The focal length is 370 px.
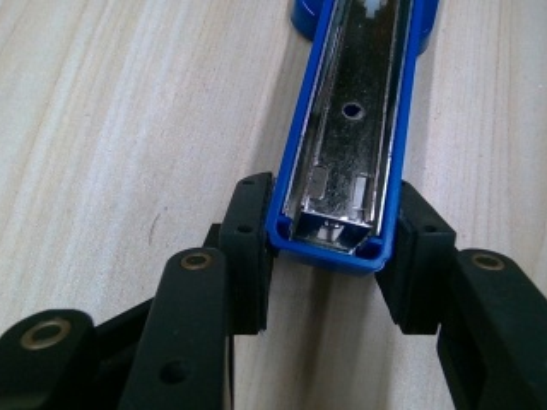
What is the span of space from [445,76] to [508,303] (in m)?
0.096

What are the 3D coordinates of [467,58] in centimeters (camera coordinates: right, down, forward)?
(7.1, -5.3, 13.0)

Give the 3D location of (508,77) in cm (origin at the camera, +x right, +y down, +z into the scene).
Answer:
(8.5, -4.6, 12.8)

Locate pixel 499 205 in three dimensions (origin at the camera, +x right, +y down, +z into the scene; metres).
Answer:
(0.073, 0.000, 0.114)

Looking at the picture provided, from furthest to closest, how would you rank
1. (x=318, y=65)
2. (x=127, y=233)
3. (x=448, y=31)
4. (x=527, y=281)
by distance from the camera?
(x=448, y=31) > (x=127, y=233) > (x=318, y=65) > (x=527, y=281)

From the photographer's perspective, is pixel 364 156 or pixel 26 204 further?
pixel 26 204

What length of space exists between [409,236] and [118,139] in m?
0.095

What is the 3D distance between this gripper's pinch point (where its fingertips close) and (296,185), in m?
0.030

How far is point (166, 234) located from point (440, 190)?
8.6 cm

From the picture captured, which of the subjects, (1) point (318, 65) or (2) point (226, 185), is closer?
(1) point (318, 65)

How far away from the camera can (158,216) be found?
0.376ft

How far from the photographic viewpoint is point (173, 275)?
6.8cm

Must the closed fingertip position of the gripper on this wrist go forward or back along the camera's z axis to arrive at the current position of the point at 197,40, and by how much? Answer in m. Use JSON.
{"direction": "forward", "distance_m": 0.022}

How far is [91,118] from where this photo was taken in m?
0.124

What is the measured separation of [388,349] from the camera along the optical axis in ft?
0.337

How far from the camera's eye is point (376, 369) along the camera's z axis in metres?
0.101

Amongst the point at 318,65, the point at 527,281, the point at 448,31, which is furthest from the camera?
the point at 448,31

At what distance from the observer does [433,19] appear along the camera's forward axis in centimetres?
12.4

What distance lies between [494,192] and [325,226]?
7.1 centimetres

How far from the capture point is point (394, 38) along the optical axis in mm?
93

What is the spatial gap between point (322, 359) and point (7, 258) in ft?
0.311

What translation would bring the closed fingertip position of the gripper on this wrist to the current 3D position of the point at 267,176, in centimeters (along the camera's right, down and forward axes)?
(-1.8, -0.9, -1.5)

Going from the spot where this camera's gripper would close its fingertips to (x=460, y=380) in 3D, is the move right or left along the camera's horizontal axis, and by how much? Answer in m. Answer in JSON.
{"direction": "right", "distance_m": 0.017}

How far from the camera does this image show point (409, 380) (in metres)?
0.100

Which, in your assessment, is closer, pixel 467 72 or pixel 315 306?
pixel 315 306

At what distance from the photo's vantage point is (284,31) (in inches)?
5.26
